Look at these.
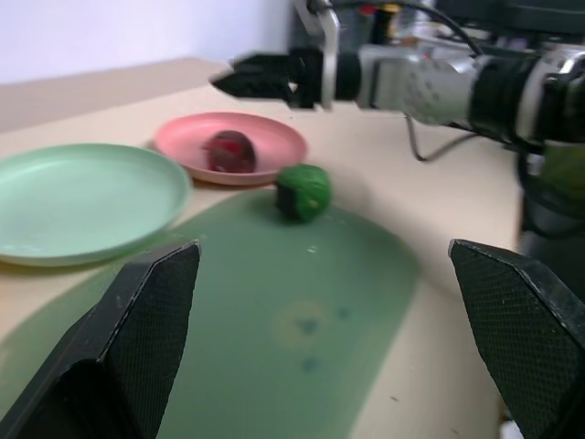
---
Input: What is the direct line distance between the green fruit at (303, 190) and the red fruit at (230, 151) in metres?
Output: 0.104
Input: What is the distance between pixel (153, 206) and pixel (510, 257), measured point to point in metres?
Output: 0.324
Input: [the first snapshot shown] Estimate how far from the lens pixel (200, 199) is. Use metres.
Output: 0.376
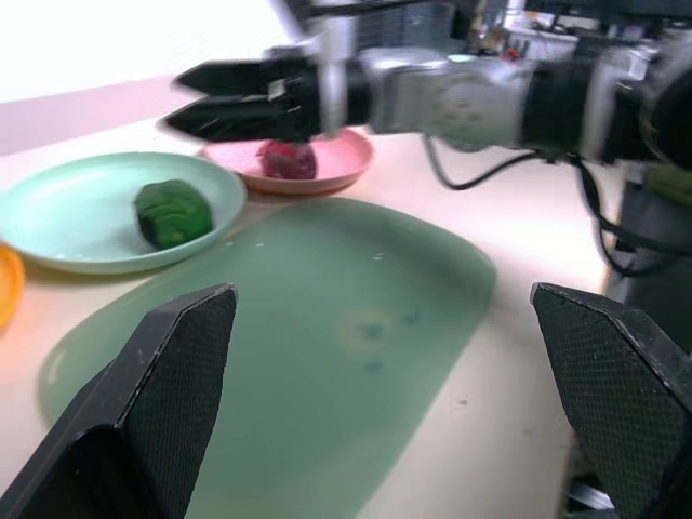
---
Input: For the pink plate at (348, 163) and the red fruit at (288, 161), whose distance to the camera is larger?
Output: pink plate
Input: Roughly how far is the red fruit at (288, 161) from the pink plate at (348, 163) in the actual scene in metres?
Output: 0.104
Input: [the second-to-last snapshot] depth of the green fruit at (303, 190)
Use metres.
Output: 0.328
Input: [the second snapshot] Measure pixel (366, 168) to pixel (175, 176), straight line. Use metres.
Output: 0.196
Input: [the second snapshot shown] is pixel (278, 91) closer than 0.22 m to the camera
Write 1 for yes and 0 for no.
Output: 0
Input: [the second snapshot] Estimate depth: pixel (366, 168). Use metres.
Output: 0.465
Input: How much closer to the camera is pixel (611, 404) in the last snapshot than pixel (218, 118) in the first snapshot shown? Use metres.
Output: 0.450
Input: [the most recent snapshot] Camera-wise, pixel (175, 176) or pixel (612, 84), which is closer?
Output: pixel (612, 84)
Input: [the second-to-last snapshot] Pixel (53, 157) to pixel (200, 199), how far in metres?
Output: 0.160
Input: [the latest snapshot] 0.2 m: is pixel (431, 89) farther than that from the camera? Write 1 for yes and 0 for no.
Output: 1
